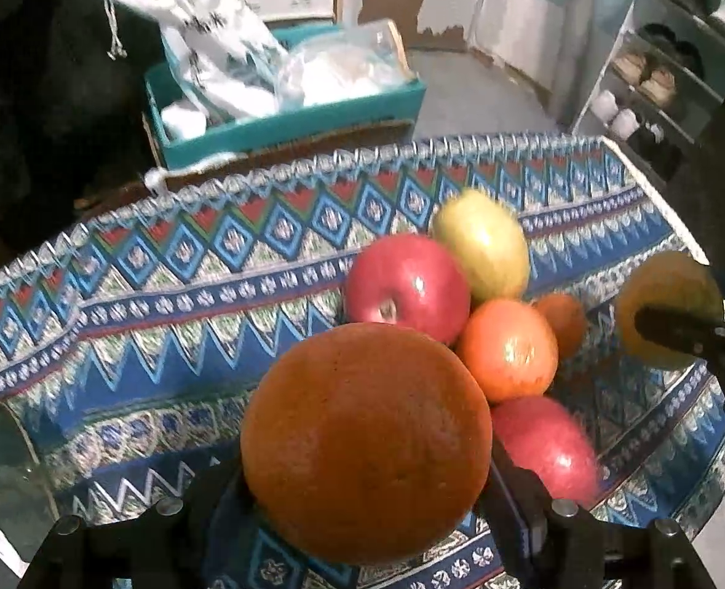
Question: Depth estimate for the tablecloth at (133, 348), please.
a: 191 mm
b: 349 mm
c: 104 mm
Answer: a

Question: Does the gap between the lens and the point at (385, 233) exceed 540 mm?
a: No
b: Yes
Answer: a

Question: Please verify whether the lens is less than 200 mm from the point at (269, 65).
a: Yes
b: No
Answer: b

Question: How much more distant from the viewpoint is the point at (373, 206) than the point at (87, 433)?
a: 32 mm
b: 133 mm
c: 65 mm
d: 15 mm
Answer: b

Question: The point at (425, 389) is it farther from camera than the point at (458, 257)?
a: Yes
b: No
Answer: b

Question: How much distance separates the camera from the big orange at (367, 441)?
a: 24 mm
b: 41 mm
c: 127 mm
d: 72 mm
Answer: d

Question: How far from the big orange at (367, 441) is the point at (335, 166)?
a: 256 mm
b: 553 mm
Answer: a

Question: Checking: how far is the point at (335, 166) from my camera right now?
a: 202 mm
b: 418 mm
c: 140 mm
d: 290 mm
Answer: d

